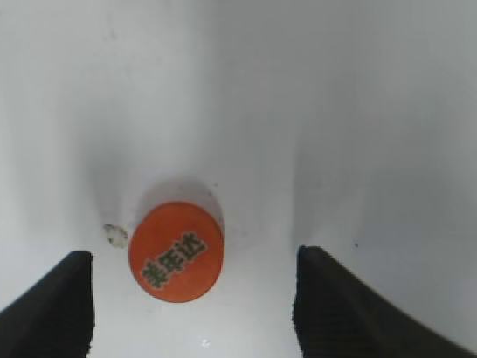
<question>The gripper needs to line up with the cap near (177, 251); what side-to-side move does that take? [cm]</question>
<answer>left 0.5 cm</answer>
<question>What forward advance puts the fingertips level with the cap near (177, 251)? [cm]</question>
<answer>0.7 cm</answer>
